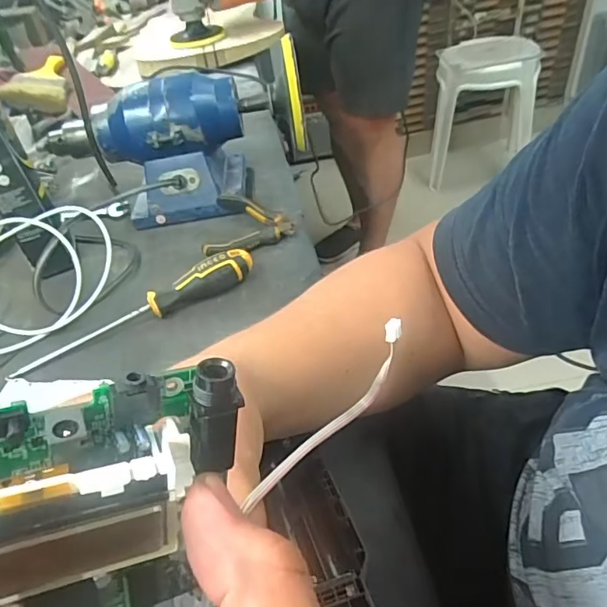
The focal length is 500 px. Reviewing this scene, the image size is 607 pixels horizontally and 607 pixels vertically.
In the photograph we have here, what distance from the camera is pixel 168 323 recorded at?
473mm

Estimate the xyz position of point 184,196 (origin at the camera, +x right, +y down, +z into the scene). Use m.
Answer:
(-0.143, -0.123, 0.584)

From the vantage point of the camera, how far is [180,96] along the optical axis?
549 millimetres

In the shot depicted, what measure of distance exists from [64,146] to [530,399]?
592 millimetres

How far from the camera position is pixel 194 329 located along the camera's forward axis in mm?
462

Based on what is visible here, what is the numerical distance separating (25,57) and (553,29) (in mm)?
1835

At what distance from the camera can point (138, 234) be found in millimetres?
596

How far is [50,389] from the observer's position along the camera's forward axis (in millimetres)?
422

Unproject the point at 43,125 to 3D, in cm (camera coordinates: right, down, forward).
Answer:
(-44.5, -29.8, 83.1)

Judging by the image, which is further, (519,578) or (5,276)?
(5,276)

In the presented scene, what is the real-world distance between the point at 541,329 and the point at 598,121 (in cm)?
12.4

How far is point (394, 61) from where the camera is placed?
116.3cm

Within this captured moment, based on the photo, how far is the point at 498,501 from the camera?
1.664 ft

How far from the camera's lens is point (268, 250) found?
537 mm

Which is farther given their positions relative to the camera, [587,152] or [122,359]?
[122,359]

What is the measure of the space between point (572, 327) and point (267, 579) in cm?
27.5

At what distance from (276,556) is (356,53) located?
121.0 cm

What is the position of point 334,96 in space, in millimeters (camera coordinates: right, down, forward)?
(71, -530, 1337)

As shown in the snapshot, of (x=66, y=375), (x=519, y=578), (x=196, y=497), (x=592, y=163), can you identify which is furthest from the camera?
(x=66, y=375)

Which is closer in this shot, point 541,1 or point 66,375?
point 66,375

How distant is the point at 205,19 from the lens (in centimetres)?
103.8

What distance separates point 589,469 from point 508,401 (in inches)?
10.67

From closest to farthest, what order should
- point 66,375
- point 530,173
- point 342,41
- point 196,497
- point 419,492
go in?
1. point 196,497
2. point 530,173
3. point 66,375
4. point 419,492
5. point 342,41
